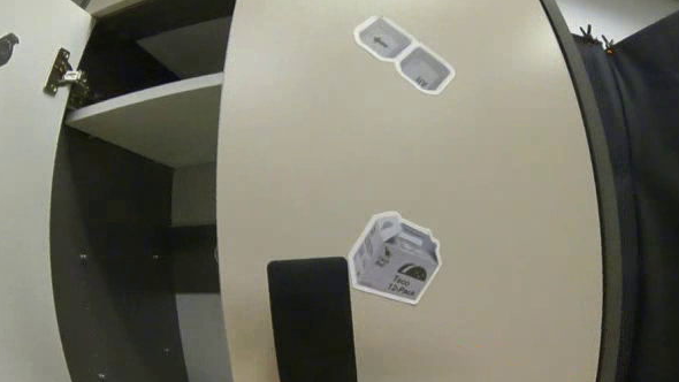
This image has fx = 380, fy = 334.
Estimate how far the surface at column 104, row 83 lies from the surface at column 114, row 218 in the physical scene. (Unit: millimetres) approximately 199 millimetres
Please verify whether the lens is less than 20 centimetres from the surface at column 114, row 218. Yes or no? no
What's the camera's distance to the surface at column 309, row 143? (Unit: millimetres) approximately 201 millimetres
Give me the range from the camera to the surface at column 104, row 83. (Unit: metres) approximately 0.379 metres
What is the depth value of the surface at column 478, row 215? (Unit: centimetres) approximately 19.8 centimetres
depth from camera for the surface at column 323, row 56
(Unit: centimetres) approximately 21.4 centimetres
